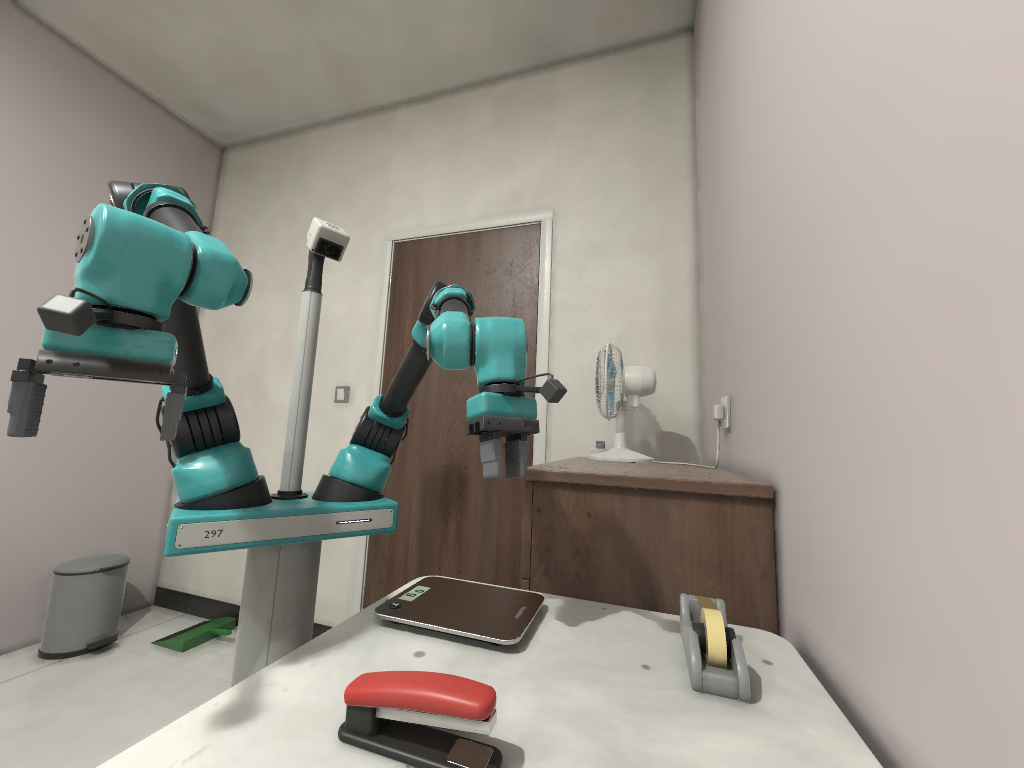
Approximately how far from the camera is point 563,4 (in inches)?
65.26

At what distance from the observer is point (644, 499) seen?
2.424ft

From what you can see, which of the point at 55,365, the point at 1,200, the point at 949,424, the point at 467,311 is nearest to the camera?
the point at 949,424

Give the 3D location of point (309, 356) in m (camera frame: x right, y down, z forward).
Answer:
(-0.568, -0.077, 1.120)

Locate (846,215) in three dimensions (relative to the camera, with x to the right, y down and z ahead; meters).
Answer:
(0.365, -0.184, 0.436)

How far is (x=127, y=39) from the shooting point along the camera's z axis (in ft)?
6.201

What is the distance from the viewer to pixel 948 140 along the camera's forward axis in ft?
0.952

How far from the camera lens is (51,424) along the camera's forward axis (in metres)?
1.850

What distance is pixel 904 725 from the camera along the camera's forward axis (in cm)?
34.1

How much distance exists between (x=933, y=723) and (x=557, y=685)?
314 millimetres

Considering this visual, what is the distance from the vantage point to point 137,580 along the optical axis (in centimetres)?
216.3

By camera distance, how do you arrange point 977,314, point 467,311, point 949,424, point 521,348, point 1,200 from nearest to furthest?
point 977,314
point 949,424
point 521,348
point 467,311
point 1,200

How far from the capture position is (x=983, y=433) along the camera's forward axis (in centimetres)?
26.1

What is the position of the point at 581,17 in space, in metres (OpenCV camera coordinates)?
(0.297, -1.565, 1.706)

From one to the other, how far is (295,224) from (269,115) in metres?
0.648

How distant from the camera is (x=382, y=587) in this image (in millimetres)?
1827

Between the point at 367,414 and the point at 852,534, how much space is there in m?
1.055

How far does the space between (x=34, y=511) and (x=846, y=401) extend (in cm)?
291.2

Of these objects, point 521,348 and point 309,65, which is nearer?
point 521,348

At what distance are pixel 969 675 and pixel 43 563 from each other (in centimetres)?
296.7

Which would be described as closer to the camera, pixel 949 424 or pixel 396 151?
pixel 949 424

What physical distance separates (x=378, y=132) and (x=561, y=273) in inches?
54.94

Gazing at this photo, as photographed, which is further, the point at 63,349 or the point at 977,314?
the point at 63,349
